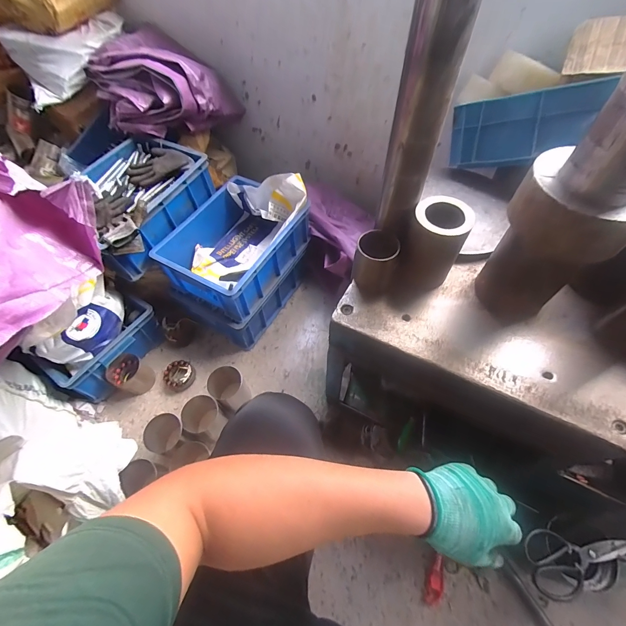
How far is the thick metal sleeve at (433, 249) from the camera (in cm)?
53.8
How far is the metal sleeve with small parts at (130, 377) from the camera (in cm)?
95.3
